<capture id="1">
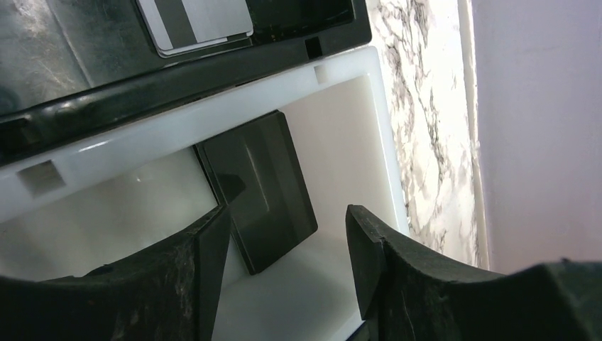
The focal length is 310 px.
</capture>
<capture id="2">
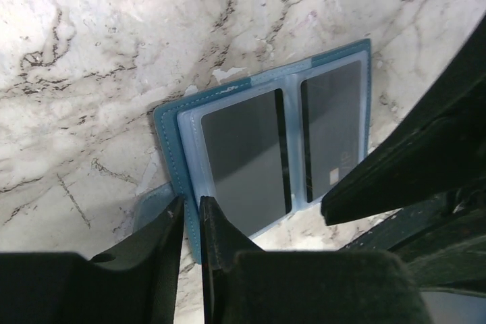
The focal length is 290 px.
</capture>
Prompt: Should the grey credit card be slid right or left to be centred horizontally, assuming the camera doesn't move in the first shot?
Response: Right

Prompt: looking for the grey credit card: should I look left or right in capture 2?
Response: Right

